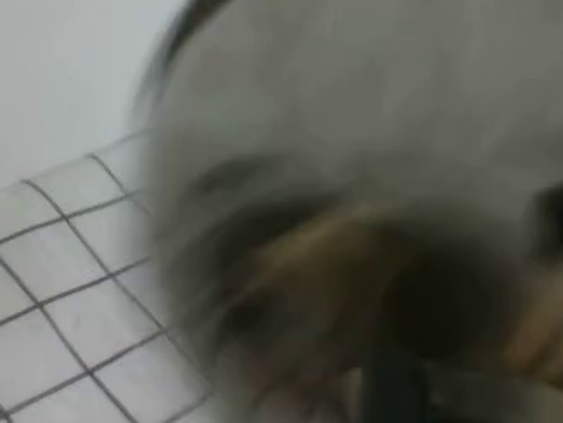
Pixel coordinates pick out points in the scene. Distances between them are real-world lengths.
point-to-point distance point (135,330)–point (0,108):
136 millimeters
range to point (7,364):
495 millimeters
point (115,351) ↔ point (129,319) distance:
24 millimeters
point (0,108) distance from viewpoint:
473 millimeters
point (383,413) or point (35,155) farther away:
point (35,155)
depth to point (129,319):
543 millimeters
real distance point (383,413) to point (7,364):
428 millimeters
